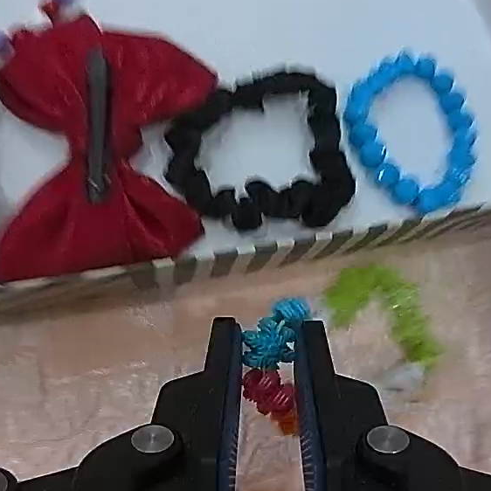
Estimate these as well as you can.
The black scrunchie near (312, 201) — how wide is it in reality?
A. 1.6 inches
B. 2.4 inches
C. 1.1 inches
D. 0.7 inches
B. 2.4 inches
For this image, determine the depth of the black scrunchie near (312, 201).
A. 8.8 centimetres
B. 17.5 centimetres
B. 17.5 centimetres
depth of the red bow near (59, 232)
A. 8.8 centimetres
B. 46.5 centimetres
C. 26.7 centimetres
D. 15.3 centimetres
D. 15.3 centimetres
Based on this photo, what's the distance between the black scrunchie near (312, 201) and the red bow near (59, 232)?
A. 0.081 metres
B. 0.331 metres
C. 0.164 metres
A. 0.081 metres
